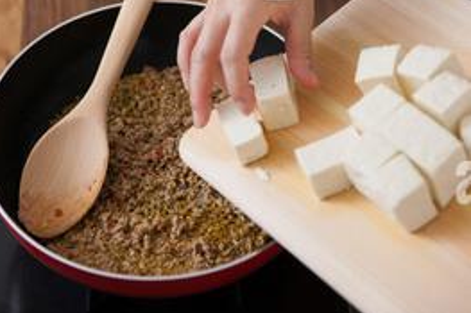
Does the wooden spoon sit beyond the 3 m mark from the camera? Return a boolean.
=> False
Does the frying pan sit beyond the 3 m mark from the camera? Return a boolean.
=> False
Does pixel (x=337, y=61) sit beyond the 2.4 m mark from the camera? Return a boolean.
=> False
Does pixel (x=22, y=163) sit beyond the 2.8 m mark from the camera? Return a boolean.
=> False
Does pixel (x=407, y=6) sit beyond the 0.67 m mark from the camera? Return a boolean.
=> True
